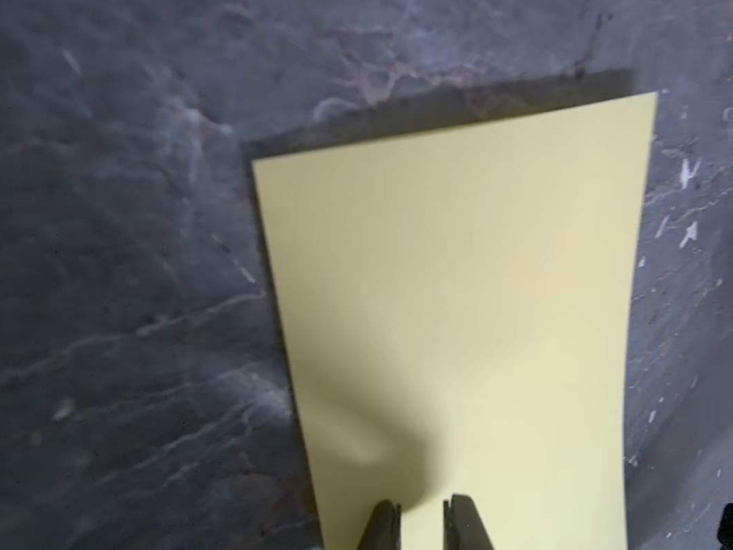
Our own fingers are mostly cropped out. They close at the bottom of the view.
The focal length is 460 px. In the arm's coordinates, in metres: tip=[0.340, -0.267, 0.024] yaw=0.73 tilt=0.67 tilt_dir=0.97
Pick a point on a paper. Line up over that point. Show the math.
Paper: pixel (451, 304)
Going straight down, the gripper lands at: (387, 498)
Error right in the image ≈ 0.014 m
Error up in the image ≈ 0.041 m
Image right, in the arm's axes = (cos(yaw), sin(yaw)) = (cos(0.73), sin(0.73)) = (0.745, 0.667)
Image up, in the arm's axes = (-sin(yaw), cos(yaw)) = (-0.667, 0.745)
Move = error right × image right + error up × image up = 0.014 × (0.745, 0.667) + 0.041 × (-0.667, 0.745) = (-0.017, 0.040) m
Target = tip + move = (0.340, -0.267) + (-0.017, 0.040) = (0.323, -0.227) m
Length of the move = √((-0.017)² + 0.040²) = 0.043 m
Already lined up (within 0.02 m)? 0.043 ≥ 0.02, so no
